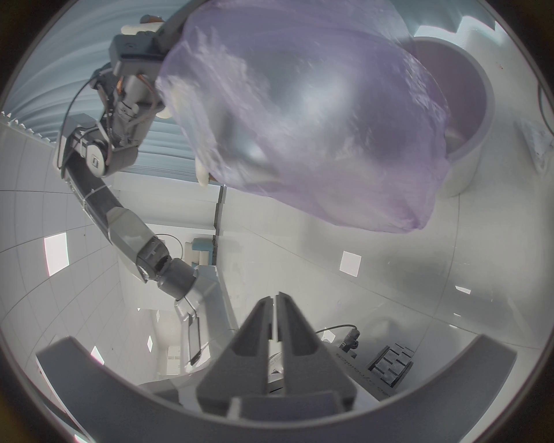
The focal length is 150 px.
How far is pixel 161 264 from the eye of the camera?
265mm

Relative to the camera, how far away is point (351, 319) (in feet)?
1.17

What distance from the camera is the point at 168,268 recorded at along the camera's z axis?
27.0 centimetres

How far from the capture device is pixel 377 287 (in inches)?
12.52

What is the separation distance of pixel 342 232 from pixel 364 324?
0.28 m

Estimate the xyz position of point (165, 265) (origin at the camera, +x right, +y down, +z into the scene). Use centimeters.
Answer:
(-23.8, 9.3, 27.0)

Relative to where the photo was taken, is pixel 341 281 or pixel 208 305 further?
pixel 341 281

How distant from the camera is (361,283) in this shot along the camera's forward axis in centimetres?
36.0

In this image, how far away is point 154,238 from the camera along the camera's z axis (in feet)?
0.90

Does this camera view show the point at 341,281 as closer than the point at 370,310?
No

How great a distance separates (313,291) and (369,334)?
249mm

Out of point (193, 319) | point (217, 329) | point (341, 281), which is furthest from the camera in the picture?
point (341, 281)

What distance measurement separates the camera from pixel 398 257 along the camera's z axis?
28.8cm

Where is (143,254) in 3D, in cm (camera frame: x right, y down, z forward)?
(-26.6, 6.4, 23.5)

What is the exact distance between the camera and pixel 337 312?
406 mm

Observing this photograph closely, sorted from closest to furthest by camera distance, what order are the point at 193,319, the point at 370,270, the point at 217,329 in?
the point at 217,329 < the point at 193,319 < the point at 370,270

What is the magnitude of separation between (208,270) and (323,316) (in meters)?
0.41

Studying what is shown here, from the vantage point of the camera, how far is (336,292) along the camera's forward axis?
1.405 ft

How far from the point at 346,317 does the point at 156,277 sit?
506 millimetres

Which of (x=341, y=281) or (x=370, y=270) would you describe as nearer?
(x=370, y=270)

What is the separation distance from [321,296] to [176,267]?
454 mm

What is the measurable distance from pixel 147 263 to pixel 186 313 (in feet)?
0.42

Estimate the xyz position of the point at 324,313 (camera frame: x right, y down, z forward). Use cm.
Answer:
(16.5, 31.0, 45.0)
